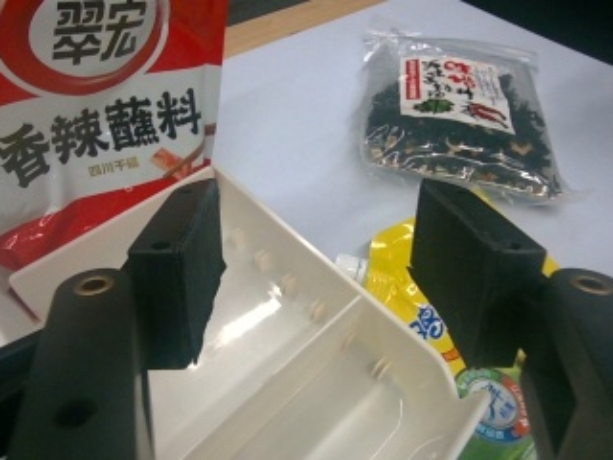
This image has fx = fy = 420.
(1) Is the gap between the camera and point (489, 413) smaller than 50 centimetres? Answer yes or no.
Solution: yes
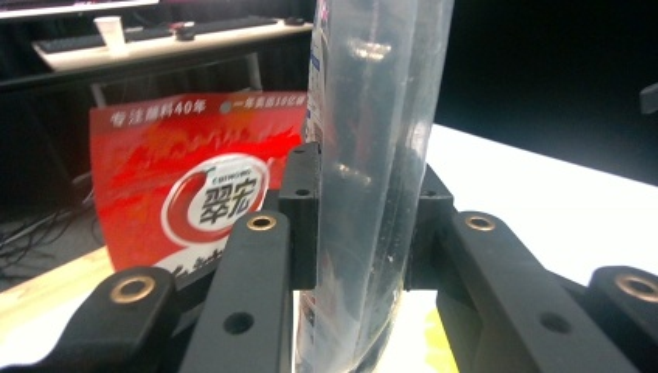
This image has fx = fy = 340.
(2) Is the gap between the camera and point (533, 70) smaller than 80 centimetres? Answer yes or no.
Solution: yes
